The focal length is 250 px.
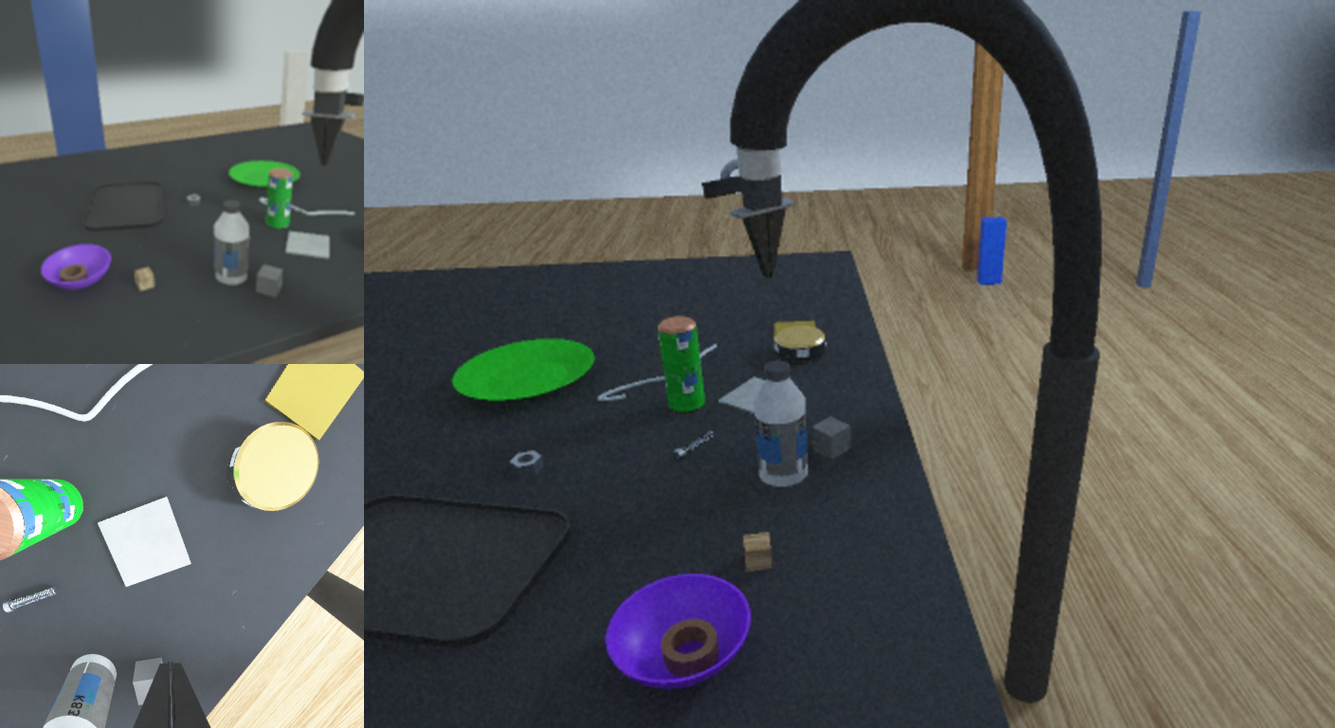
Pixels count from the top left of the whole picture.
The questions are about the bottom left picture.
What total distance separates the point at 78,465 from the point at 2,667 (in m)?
0.29

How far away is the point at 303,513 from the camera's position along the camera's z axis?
0.991 feet

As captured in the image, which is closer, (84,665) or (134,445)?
(134,445)

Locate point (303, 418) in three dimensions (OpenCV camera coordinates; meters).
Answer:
(0.126, -0.134, 0.271)

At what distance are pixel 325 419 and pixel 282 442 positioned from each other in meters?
0.07

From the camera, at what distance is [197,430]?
10.55 inches

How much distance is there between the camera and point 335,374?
263 millimetres

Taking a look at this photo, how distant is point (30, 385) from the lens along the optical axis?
0.796 feet

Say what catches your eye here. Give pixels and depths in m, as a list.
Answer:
- bottle (84, 695): 0.267 m
- can (6, 515): 0.146 m
- bolt (28, 599): 0.289 m
- tile (145, 541): 0.290 m
- cube (144, 677): 0.308 m

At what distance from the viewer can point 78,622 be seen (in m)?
0.32

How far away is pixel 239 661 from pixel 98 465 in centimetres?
31.2

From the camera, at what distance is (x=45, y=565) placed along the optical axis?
29.2 centimetres

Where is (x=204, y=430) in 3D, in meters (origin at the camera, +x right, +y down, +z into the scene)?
(0.023, -0.124, 0.268)

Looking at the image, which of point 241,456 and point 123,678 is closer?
point 241,456

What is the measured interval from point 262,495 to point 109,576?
19.8 centimetres

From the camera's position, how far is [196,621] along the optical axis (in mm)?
328

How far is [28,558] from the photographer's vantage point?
0.29m

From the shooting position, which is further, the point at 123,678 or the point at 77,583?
the point at 123,678
